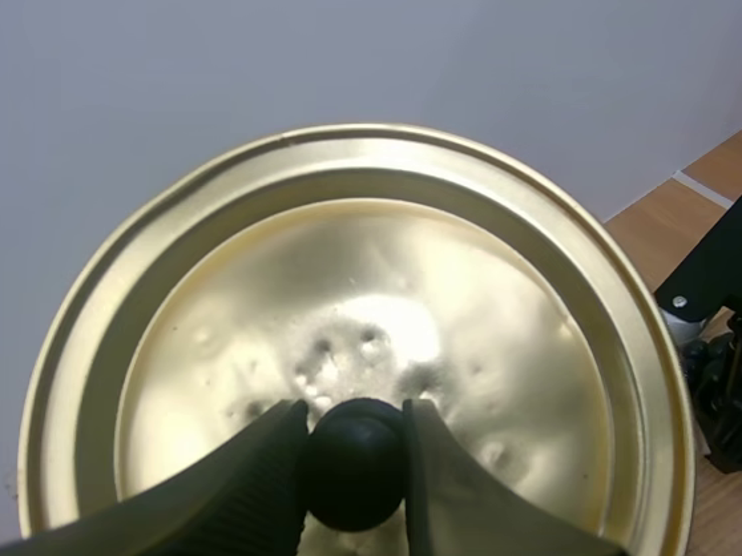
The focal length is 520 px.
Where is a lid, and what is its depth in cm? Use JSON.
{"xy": [329, 265], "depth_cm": 15.1}
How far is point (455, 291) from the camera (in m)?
0.15
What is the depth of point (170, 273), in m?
0.15
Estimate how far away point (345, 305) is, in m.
0.15
